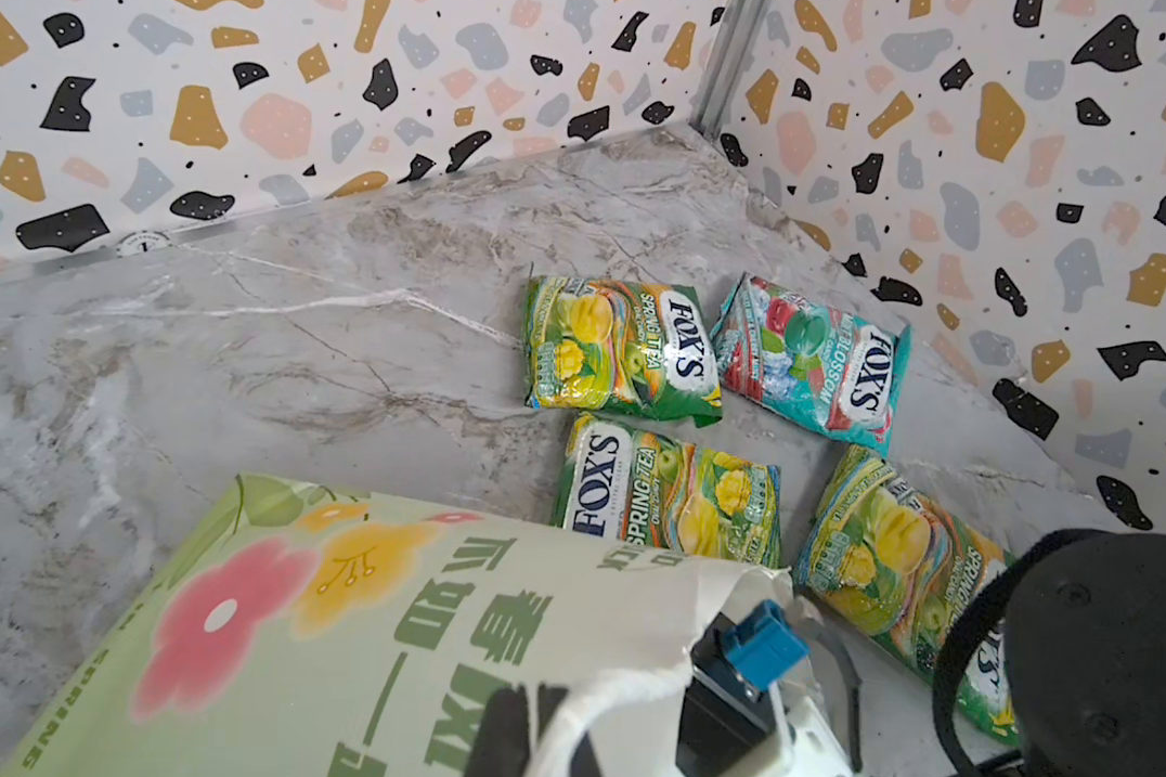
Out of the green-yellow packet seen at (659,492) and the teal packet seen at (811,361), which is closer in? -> the green-yellow packet
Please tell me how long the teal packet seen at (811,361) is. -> roughly 14.3 centimetres
